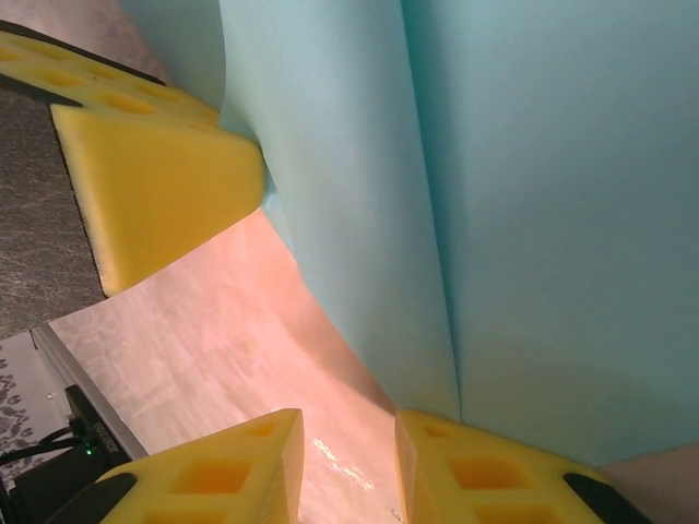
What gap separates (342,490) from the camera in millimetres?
120

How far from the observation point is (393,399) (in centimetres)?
9.4

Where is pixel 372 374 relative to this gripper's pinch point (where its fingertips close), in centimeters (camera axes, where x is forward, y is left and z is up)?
(0.3, -0.5, 1.1)

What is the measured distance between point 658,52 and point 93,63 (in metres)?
0.100

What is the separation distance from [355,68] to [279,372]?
3.45 inches

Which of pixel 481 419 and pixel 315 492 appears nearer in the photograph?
pixel 481 419

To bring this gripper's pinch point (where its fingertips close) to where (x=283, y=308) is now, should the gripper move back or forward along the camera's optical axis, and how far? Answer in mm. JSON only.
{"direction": "forward", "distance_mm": 21}

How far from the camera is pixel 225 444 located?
73mm

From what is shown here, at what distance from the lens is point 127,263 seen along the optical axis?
6.9 cm

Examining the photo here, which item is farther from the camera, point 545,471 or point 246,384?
point 246,384

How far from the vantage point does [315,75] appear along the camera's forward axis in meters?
0.074

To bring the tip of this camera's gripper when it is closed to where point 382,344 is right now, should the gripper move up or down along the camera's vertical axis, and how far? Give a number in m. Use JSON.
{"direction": "up", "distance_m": 0.019}

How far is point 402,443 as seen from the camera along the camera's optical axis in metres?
0.086

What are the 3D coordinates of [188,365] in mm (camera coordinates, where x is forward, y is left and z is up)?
(177, 67, -41)

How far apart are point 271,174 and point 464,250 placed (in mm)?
47

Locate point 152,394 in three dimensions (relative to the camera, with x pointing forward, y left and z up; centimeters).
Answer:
(22.8, 10.6, -6.9)

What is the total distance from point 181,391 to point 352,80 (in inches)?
6.64

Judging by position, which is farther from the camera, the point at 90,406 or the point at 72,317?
the point at 90,406

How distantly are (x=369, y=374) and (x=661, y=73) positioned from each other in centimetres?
7.4

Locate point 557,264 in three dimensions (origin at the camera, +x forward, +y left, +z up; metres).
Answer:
(0.061, -0.030, 0.000)

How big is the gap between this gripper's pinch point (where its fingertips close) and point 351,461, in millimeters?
25

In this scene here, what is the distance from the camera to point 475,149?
6.5 cm

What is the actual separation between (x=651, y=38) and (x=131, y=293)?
0.696 feet

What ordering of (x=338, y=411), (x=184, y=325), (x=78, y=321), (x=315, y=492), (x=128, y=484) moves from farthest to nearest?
(x=78, y=321) → (x=184, y=325) → (x=315, y=492) → (x=338, y=411) → (x=128, y=484)

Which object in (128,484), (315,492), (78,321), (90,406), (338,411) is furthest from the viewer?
(90,406)

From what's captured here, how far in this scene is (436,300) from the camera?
7.8 centimetres

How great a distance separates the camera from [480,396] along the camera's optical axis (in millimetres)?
78
